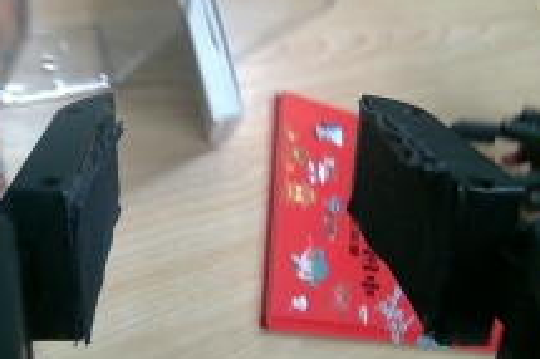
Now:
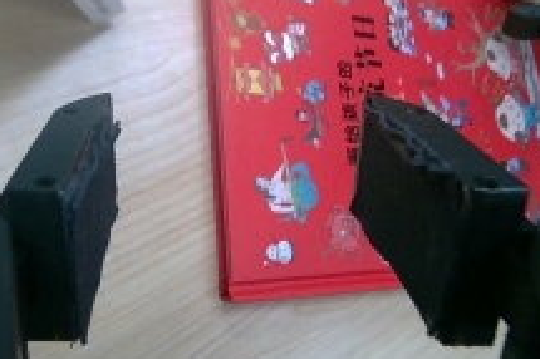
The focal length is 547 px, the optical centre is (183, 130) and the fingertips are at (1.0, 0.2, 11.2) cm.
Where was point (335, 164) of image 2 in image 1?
[341, 252]
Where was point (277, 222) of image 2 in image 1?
[301, 284]
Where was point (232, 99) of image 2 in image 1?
[284, 203]
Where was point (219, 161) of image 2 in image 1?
[270, 240]
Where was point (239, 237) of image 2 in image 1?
[276, 288]
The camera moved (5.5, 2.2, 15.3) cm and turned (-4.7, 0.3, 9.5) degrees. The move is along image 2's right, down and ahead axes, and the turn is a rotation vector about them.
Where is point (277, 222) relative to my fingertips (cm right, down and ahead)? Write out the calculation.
In image 1: (301, 284)
Lens distortion: small
Corrected for the turn = (301, 284) rotated by (4.7, -0.3, -9.5) degrees = (316, 216)
Disparity in x = 316 - 277 = 39 px
Pixels from centre = 316 - 183 = 133 px
Depth = (focal length · move right - pixels from centre · move ahead) / disparity = (547 · 5.5 - 133 · 15.3) / 39 = (3008.5 - 2034.9) / 39 = 973.6 / 39 = 25.0 cm
Right of the camera = (x - centre x) · depth / focal length = (277 - 183) · 25.0 / 547 = 4.3 cm
Down from the camera = (y - centre y) · depth / focal length = (222 - 130) · 25.0 / 547 = 4.2 cm
Offset = (right, down, depth) - fingertips = (4.3, 4.2, 25.0) - (1.0, 0.2, 11.2) = (3.3, 4.0, 13.8) cm
Between the fingers? no
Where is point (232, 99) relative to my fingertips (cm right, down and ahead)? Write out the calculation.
In image 1: (284, 203)
Lens distortion: small
Corrected for the turn = (284, 203) rotated by (4.7, -0.3, -9.5) degrees = (287, 141)
Disparity in x = 287 - 232 = 55 px
Pixels from centre = 287 - 183 = 104 px
Depth = (focal length · move right - pixels from centre · move ahead) / disparity = (547 · 5.5 - 104 · 15.3) / 55 = (3008.5 - 1591.2) / 55 = 1417.3 / 55 = 25.8 cm
Right of the camera = (x - centre x) · depth / focal length = (232 - 183) · 25.8 / 547 = 2.3 cm
Down from the camera = (y - centre y) · depth / focal length = (99 - 130) · 25.8 / 547 = -1.5 cm
Offset = (right, down, depth) - fingertips = (2.3, -1.5, 25.8) - (1.0, 0.2, 11.2) = (1.3, -1.7, 14.6) cm
Between the fingers? no
